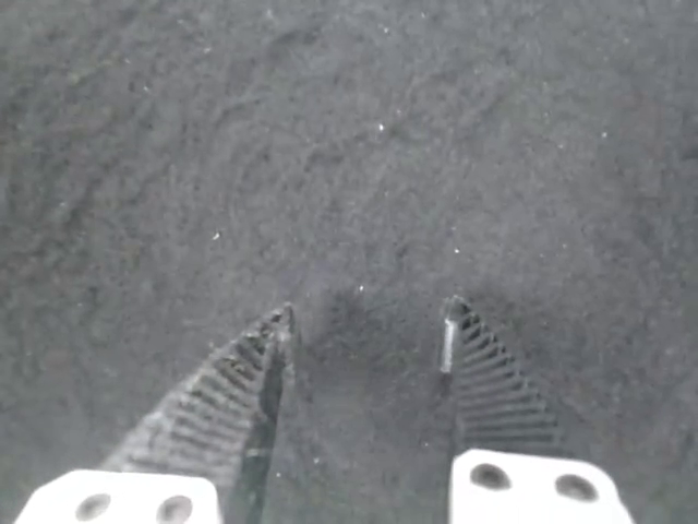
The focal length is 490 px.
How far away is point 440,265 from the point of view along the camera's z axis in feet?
0.428

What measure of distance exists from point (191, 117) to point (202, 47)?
1.8 centimetres

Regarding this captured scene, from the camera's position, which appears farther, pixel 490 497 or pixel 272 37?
pixel 272 37

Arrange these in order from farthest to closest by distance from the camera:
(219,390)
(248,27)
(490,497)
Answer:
1. (248,27)
2. (219,390)
3. (490,497)

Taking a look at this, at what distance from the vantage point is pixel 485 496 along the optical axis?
7.2 centimetres

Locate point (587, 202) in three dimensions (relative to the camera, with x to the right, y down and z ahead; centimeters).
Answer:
(6.3, -1.3, 12.9)

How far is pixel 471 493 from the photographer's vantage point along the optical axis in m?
0.073

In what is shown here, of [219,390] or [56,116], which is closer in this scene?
[219,390]

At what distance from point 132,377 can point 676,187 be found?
152 mm

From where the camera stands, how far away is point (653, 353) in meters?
0.132

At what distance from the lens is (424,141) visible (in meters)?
0.128

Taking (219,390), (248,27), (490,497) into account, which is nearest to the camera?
(490,497)

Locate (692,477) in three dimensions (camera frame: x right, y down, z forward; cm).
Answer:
(9.6, 6.1, 13.5)

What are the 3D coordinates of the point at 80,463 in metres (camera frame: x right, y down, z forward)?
(-0.072, 0.057, 0.136)

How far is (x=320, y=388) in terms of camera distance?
134mm

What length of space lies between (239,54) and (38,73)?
5.2 centimetres

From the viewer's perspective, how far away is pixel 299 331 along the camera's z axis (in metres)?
0.132

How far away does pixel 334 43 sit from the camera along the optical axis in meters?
0.126

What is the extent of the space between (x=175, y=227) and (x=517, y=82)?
9.6 cm

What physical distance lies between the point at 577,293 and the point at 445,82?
0.212 ft

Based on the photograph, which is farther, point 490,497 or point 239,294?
point 239,294

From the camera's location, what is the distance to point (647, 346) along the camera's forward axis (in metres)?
0.132

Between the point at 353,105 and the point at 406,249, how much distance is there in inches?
1.55
